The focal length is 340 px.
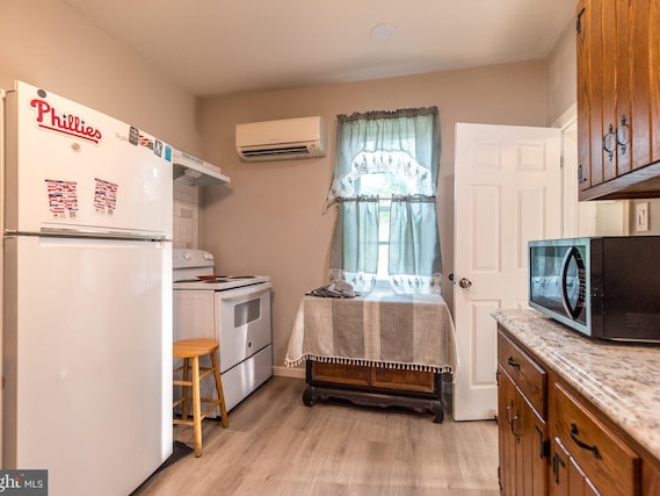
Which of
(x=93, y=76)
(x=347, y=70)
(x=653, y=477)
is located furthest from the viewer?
(x=347, y=70)

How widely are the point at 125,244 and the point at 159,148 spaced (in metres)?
0.54

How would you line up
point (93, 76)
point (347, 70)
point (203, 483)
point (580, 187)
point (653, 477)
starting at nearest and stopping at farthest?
1. point (653, 477)
2. point (580, 187)
3. point (203, 483)
4. point (93, 76)
5. point (347, 70)

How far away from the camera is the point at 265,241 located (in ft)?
10.2

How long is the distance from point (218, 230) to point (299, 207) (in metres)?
0.84

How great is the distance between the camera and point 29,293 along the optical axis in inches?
44.7

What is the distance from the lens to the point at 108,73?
7.57 ft

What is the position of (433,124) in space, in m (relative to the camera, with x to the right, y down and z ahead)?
(0.83, -0.99, 2.67)

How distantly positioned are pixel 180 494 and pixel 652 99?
2334 mm

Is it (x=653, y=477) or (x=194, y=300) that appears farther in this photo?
(x=194, y=300)

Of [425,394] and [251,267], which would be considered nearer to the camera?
[425,394]

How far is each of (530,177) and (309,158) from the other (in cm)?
174

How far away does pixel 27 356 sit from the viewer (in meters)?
1.13

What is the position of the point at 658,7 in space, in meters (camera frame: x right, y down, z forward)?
(0.86, -0.63, 0.85)

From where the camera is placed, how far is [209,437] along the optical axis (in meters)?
2.09

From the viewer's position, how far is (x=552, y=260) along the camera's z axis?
4.02ft

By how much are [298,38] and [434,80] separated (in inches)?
44.8

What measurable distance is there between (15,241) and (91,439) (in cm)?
80

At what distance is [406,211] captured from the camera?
8.87ft

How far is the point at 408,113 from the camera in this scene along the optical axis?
2.72 meters

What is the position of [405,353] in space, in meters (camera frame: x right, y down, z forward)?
(0.50, 0.70, 2.20)

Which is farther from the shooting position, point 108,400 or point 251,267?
point 251,267

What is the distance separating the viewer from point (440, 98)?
106 inches
